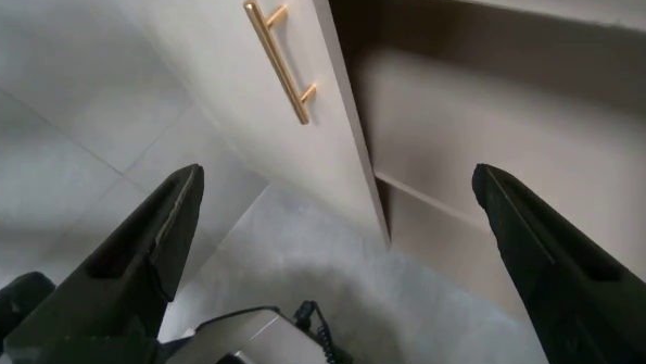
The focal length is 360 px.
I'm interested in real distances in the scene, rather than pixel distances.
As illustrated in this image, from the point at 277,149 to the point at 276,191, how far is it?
1.365 ft

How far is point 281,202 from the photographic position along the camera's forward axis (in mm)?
1017

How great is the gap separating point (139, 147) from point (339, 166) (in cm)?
42.1

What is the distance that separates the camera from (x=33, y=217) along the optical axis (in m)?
0.598

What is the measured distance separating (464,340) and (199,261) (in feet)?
2.254

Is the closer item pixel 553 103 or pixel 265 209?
pixel 553 103

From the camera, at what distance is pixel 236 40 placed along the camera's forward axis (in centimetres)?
39.4

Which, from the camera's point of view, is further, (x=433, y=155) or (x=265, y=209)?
(x=265, y=209)

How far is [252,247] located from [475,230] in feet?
1.873

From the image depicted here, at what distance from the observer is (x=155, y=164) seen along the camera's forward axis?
0.733 metres

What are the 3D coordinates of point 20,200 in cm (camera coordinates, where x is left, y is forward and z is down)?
(49.8, 56.8, 3.0)

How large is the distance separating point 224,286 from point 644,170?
880 mm

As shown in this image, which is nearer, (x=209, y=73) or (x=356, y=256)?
(x=209, y=73)

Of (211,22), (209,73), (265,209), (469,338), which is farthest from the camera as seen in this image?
(265,209)

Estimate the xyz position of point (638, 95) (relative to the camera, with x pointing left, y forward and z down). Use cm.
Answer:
(-40.9, 46.6, -11.2)

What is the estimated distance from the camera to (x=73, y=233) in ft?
2.182

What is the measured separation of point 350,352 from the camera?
0.786 meters

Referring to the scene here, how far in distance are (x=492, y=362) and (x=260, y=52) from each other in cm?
71.2

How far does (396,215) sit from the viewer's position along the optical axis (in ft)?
2.513

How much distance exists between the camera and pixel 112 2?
53.1 cm

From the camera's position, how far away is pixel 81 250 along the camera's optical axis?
698 mm

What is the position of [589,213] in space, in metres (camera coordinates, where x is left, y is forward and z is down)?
(-0.302, 0.408, 0.036)

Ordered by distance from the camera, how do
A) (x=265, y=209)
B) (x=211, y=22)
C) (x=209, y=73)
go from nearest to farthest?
(x=211, y=22) → (x=209, y=73) → (x=265, y=209)
